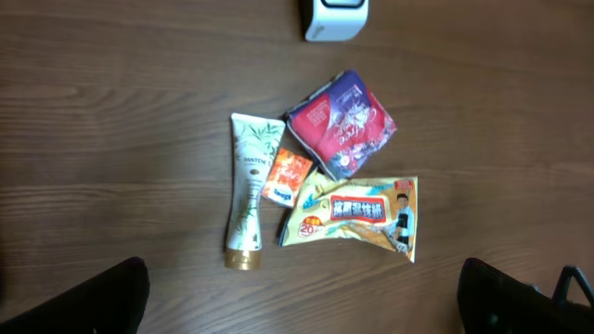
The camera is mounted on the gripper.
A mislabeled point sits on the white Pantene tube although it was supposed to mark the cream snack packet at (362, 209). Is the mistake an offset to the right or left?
left
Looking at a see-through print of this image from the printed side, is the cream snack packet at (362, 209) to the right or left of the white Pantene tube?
right
